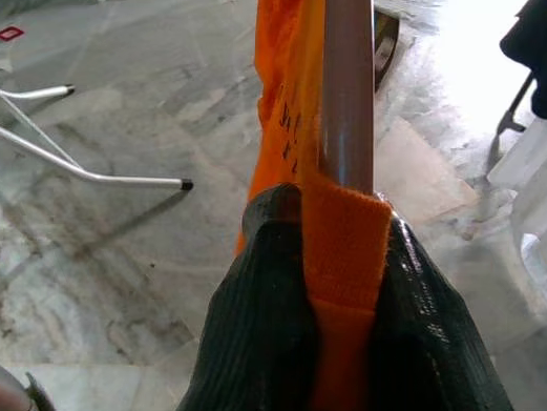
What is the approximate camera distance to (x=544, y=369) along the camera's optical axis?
0.771 metres

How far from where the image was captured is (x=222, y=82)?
1290 mm

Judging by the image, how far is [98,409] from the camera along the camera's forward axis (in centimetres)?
74.8

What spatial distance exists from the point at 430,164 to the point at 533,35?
39.8 cm

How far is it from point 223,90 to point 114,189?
0.439 metres

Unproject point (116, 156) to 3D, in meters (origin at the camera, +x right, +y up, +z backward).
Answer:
(-0.401, 0.126, -1.108)

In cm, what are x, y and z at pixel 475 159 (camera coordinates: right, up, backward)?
(52.1, 11.9, -108.8)

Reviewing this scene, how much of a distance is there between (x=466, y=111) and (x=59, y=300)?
1.128 meters

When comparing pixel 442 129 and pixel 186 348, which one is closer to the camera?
pixel 186 348

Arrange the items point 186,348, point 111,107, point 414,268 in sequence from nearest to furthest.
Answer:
point 414,268 < point 186,348 < point 111,107

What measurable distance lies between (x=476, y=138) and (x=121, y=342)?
990 millimetres

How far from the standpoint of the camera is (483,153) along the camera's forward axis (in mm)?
1098

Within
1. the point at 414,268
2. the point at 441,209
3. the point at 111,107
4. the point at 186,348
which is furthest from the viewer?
the point at 111,107

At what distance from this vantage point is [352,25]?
0.074 m

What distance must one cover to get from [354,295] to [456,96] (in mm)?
1344

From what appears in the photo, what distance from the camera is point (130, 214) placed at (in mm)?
992

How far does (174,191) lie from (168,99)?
14.04 inches

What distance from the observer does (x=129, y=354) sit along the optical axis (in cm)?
80.3

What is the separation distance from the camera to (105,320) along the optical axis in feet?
2.770

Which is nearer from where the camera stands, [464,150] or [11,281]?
[11,281]

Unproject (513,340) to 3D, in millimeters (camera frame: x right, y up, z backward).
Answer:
(456, -255, -803)

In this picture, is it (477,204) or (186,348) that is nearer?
(186,348)

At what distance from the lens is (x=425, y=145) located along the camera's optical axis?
3.673 ft
